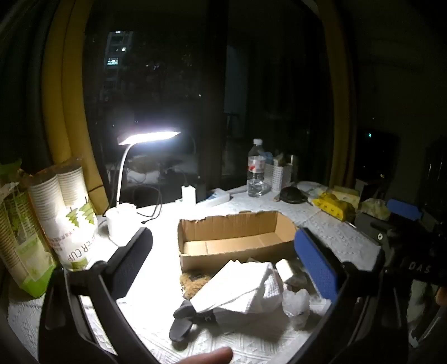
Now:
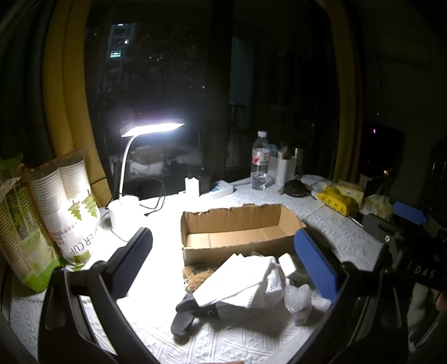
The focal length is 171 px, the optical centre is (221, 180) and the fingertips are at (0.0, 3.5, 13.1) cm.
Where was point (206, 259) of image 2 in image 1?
[203, 266]
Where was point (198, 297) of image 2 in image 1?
[196, 303]
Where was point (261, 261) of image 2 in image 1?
[258, 267]
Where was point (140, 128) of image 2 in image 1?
[137, 136]
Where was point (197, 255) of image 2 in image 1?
[194, 262]
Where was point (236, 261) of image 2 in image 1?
[233, 267]
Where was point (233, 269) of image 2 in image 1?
[230, 275]
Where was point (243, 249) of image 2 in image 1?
[239, 255]
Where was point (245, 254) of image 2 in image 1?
[242, 261]
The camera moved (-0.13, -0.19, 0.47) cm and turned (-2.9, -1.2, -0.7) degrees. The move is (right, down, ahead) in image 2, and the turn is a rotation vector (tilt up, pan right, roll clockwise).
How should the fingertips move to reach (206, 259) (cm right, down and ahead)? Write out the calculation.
In image 1: (203, 266)
Lens distortion: small
Corrected for the turn = (203, 266) rotated by (2.9, 1.2, 0.7) degrees = (206, 255)
Parallax in y = 255 - 259 = -4 px, too small to triangulate
Depth by eye ≈ 29.2 cm
Right of the camera ≈ -2.8 cm
Down from the camera ≈ 14.6 cm
Offset = (right, down, depth) - fingertips = (-2.8, 14.6, 29.2) - (0.0, 3.5, 13.1) = (-2.8, 11.1, 16.1) cm
Between the fingers? no
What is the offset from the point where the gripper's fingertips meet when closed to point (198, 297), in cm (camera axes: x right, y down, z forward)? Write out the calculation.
In image 1: (196, 303)
Lens distortion: too large to triangulate
Depth by eye ≈ 20.7 cm
Right of the camera ≈ -3.4 cm
Down from the camera ≈ 17.1 cm
Offset = (right, down, depth) - fingertips = (-3.4, 17.1, 20.7) - (0.0, 3.5, 13.1) = (-3.4, 13.6, 7.6) cm
Between the fingers? no
